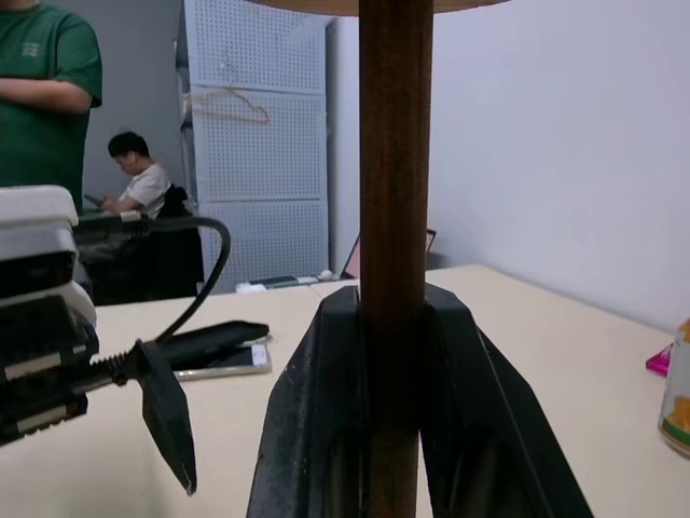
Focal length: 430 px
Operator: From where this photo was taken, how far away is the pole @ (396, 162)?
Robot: Approximately 7.2cm.
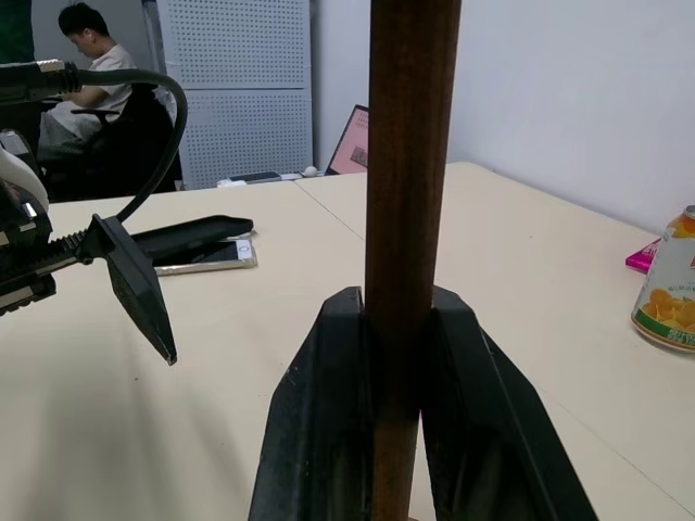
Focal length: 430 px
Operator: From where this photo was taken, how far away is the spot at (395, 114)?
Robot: Approximately 6.5cm.
